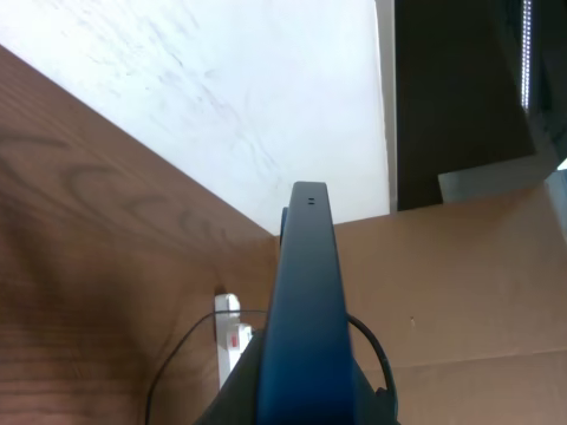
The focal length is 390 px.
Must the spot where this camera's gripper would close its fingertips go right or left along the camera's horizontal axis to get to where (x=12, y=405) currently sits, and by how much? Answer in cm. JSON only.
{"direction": "left", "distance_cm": 22.8}

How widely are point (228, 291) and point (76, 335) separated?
411 millimetres

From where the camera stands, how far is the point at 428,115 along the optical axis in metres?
0.67

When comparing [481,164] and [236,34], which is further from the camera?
[481,164]

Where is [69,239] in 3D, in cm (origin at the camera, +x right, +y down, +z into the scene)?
(-22.7, 2.8, 41.4)

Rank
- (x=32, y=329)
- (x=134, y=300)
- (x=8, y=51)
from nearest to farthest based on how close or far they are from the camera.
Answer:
(x=32, y=329), (x=8, y=51), (x=134, y=300)

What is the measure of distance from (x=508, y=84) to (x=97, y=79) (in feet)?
1.97

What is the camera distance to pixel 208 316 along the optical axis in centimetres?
68.7

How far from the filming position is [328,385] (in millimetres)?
66

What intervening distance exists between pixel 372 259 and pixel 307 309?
1.01 m

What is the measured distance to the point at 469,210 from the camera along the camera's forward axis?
100.7cm

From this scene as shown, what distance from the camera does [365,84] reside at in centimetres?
49.8

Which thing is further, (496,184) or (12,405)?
(496,184)

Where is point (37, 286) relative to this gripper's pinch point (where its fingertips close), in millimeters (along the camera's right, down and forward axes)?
(-234, 35, 271)

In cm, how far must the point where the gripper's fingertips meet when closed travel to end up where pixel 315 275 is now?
1.9

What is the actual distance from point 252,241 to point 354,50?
640 millimetres

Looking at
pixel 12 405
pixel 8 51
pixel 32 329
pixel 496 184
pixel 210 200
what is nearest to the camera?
pixel 12 405

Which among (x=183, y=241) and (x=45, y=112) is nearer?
(x=45, y=112)

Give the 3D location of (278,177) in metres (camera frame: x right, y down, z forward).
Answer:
(-0.010, -0.069, 0.767)

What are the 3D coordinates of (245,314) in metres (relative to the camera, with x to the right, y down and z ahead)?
(-0.084, 0.226, 0.853)

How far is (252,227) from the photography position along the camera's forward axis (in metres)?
1.02

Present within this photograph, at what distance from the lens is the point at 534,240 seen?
3.054ft

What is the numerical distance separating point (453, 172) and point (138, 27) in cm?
88.3

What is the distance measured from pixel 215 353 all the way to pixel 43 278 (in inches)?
15.01

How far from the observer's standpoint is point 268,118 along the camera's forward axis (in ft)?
1.82

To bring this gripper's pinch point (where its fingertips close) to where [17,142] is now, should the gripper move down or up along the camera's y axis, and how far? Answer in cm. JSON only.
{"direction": "up", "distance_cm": 10.1}

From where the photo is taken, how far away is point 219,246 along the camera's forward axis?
0.79 meters
